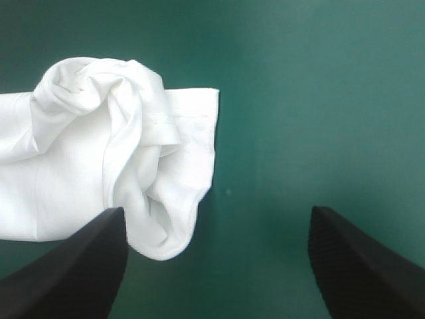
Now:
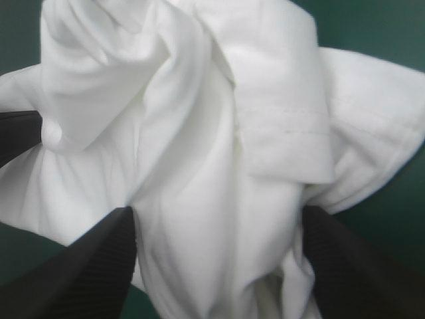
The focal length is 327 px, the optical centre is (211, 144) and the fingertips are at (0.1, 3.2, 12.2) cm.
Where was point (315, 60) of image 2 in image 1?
[164, 94]
